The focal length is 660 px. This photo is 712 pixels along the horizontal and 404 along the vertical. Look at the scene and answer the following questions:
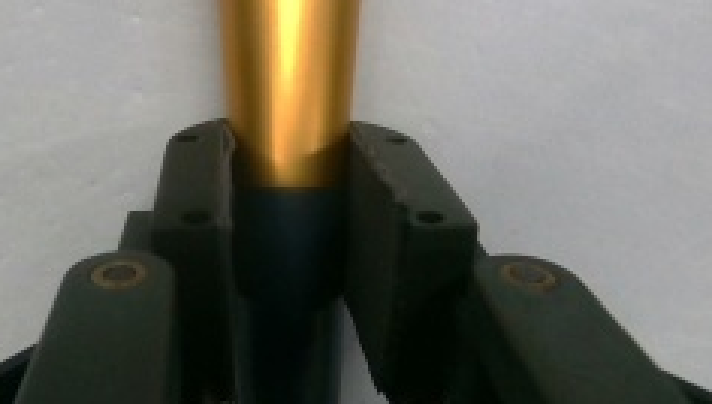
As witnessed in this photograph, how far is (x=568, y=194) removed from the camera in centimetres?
11.6

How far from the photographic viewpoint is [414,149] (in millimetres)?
96

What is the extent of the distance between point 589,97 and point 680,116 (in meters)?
0.016

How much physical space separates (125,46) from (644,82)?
8.5 cm

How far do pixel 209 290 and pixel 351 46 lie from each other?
0.043 meters

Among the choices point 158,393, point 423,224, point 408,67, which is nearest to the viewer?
point 158,393

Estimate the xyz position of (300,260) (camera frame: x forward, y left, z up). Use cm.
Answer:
(9.8, 0.9, -0.9)

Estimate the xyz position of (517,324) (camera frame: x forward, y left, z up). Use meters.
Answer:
(0.074, -0.017, -0.013)

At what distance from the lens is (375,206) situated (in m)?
0.090

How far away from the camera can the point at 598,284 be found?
0.117m

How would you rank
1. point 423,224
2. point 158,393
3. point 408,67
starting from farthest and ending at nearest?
point 408,67
point 423,224
point 158,393

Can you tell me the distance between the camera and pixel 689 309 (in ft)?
0.395

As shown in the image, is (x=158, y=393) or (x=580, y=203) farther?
(x=580, y=203)

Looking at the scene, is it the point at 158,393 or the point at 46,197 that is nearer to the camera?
the point at 158,393

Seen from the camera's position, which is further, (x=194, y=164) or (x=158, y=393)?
(x=194, y=164)

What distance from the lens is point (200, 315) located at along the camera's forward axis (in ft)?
0.260

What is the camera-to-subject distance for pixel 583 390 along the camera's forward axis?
0.213ft

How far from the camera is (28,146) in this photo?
3.88 inches

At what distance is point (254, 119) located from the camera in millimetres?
95

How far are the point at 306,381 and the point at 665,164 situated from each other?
0.070 meters

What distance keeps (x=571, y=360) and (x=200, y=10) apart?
0.242 feet

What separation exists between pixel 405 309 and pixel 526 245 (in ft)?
0.121

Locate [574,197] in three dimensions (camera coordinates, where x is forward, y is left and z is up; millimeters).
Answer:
(116, -36, 1)
